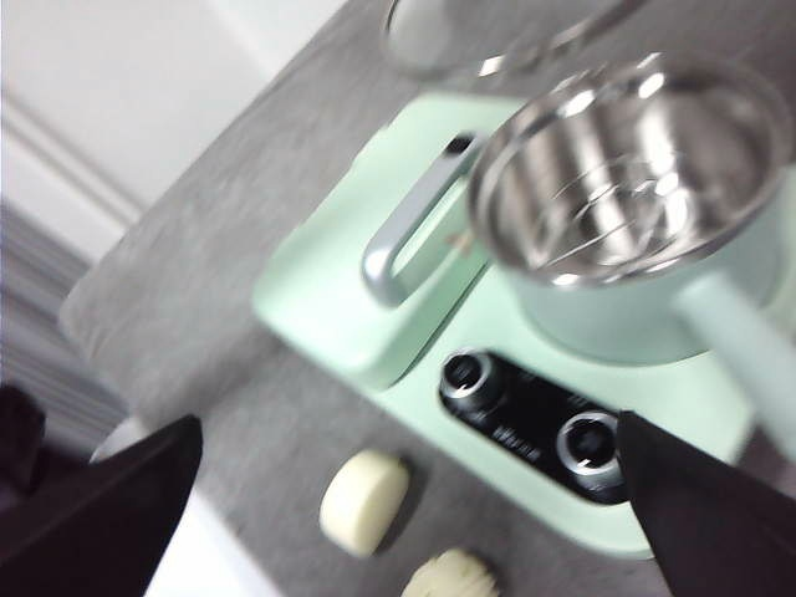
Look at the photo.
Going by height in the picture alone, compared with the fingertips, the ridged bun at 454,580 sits lower.
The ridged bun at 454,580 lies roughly 23.8 centimeters from the fingertips.
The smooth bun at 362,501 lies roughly 25.8 centimeters from the fingertips.
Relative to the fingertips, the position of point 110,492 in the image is lower.
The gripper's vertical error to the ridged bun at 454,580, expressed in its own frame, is 19.4 centimeters down.
